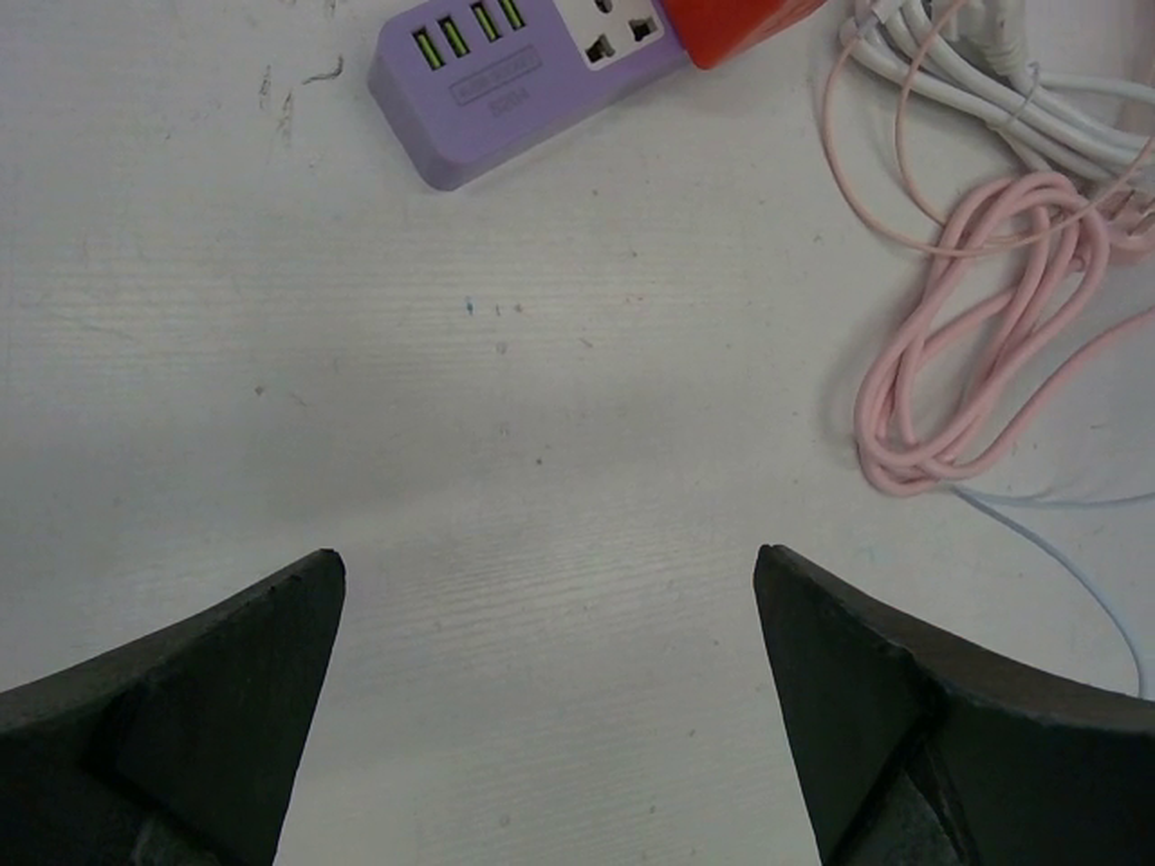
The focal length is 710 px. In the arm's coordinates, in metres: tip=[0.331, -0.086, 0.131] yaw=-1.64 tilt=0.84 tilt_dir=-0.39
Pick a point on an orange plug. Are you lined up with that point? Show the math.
Orange plug: pixel (715, 27)
Spot straight below the gripper: (457, 486)
Gap right in the picture ≈ 0.077 m
Gap up in the picture ≈ 0.155 m
Picture right, in the arm's axes = (cos(yaw), sin(yaw)) = (cos(-1.64), sin(-1.64)) = (-0.069, -0.998)
Picture up, in the arm's axes = (-sin(yaw), cos(yaw)) = (0.998, -0.069)
Move = gap right × picture right + gap up × picture up = 0.077 × (-0.069, -0.998) + 0.155 × (0.998, -0.069) = (0.149, -0.088) m
New position = tip + move = (0.331, -0.086) + (0.149, -0.088) = (0.480, -0.174) m
Length of the move = √(0.149² + (-0.088)²) = 0.173 m
Lined up (within 0.02 m)? 0.173 ≥ 0.02, so no
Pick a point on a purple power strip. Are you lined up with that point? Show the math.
Purple power strip: pixel (462, 116)
Spot straight below the gripper: (457, 486)
Gap right in the picture ≈ -0.002 m
Gap up in the picture ≈ 0.122 m
Picture right, in the arm's axes = (cos(yaw), sin(yaw)) = (cos(-1.64), sin(-1.64)) = (-0.069, -0.998)
Picture up, in the arm's axes = (-sin(yaw), cos(yaw)) = (0.998, -0.069)
Move = gap right × picture right + gap up × picture up = -0.002 × (-0.069, -0.998) + 0.122 × (0.998, -0.069) = (0.122, -0.006) m
New position = tip + move = (0.331, -0.086) + (0.122, -0.006) = (0.453, -0.092) m
Length of the move = √(0.122² + (-0.006)²) = 0.122 m
Lined up (within 0.02 m)? 0.122 ≥ 0.02, so no
